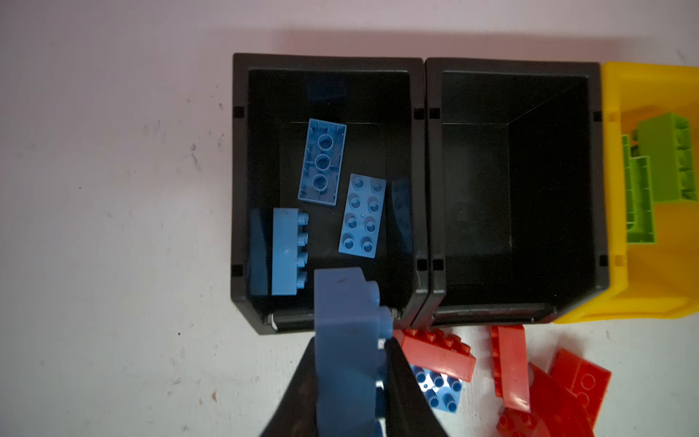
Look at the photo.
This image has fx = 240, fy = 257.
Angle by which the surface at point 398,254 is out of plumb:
3°
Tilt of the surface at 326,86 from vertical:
0°
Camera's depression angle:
87°
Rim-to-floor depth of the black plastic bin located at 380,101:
8 centimeters
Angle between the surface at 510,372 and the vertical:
60°
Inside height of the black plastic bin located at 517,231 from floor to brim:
8 centimeters
